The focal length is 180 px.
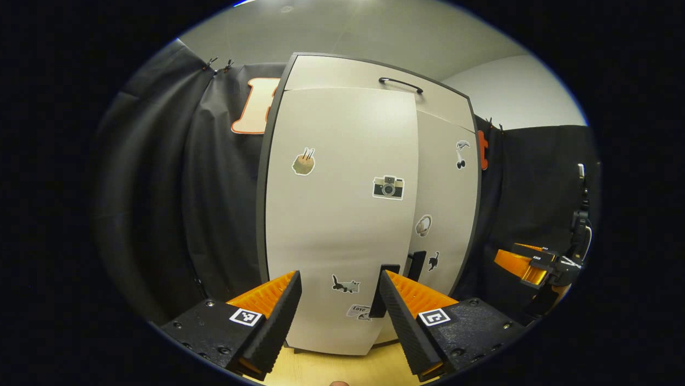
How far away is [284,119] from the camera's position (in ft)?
0.87

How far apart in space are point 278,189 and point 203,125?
0.53 meters

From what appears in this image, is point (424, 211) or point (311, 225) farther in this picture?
point (424, 211)

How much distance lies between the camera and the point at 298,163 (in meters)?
0.26

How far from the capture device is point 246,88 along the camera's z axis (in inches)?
19.86

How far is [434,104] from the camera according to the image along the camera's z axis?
340 millimetres

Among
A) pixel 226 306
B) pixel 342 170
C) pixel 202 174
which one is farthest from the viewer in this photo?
pixel 202 174

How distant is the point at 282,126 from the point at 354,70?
0.23 m

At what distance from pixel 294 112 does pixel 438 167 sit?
0.31 metres

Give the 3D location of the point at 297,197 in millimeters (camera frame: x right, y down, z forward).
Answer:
(-69, 7, 261)

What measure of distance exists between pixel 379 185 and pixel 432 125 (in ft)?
0.78

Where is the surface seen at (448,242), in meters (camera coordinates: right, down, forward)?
(0.246, 0.127, 0.333)

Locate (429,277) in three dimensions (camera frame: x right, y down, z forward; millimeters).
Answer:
(207, 225, 328)

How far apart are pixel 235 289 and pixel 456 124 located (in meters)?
1.02

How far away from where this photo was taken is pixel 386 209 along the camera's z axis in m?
0.25

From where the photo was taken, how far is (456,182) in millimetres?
335

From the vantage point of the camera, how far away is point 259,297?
87mm

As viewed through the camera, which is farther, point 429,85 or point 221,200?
point 221,200

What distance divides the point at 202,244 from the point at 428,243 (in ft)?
2.40

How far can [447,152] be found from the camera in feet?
1.10

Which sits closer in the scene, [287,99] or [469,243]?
[287,99]

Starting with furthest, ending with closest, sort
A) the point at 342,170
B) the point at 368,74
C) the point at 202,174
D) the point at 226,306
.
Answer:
the point at 202,174, the point at 368,74, the point at 342,170, the point at 226,306

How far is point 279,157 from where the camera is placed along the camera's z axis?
26.4cm
